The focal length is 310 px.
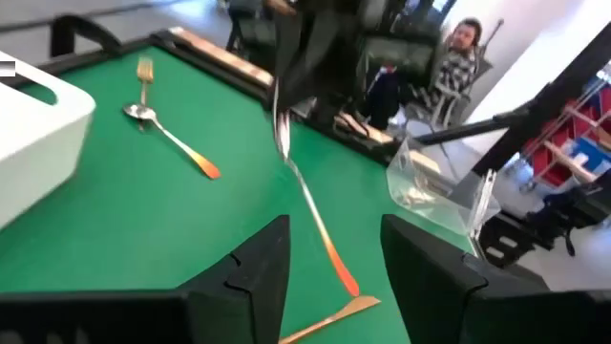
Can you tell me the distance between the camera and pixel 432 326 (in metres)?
0.07

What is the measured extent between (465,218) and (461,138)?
0.16 m

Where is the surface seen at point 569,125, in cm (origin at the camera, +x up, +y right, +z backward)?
(60.0, 316.3, -371.1)

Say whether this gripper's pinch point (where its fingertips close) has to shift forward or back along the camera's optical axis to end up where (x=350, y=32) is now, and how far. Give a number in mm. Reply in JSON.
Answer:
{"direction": "forward", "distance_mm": 115}

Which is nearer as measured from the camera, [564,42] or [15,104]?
[15,104]

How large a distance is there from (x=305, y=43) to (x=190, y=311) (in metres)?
0.22

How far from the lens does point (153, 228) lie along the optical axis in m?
0.31

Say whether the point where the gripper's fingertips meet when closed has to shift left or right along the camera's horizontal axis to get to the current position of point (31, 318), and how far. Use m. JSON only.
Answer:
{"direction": "left", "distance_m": 0.043}

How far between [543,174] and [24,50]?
16.599 ft

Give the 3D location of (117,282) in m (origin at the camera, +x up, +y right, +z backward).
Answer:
(-0.089, -0.159, -0.256)

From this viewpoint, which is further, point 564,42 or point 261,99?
point 564,42

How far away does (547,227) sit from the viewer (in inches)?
28.44

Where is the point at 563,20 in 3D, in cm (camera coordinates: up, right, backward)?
(180.2, 297.6, -357.5)

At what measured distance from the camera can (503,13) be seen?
393.1 centimetres

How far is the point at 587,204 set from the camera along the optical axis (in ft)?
2.19

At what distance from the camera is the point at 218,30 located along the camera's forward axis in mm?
3418

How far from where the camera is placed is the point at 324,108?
648 millimetres

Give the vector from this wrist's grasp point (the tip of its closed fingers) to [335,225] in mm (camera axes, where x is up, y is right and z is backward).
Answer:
(-54, 29, -337)

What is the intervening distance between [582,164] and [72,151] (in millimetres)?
4503

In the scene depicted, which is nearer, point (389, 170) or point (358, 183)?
point (358, 183)

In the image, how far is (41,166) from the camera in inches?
9.74

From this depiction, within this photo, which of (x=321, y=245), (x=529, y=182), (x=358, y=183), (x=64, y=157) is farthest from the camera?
(x=529, y=182)

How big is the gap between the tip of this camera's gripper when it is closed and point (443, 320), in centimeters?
4.8

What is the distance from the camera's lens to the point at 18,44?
5.764ft

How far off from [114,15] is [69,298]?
10.880ft

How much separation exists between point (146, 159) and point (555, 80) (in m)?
0.69

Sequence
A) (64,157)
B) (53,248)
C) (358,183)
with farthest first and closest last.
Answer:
(358,183) > (64,157) > (53,248)
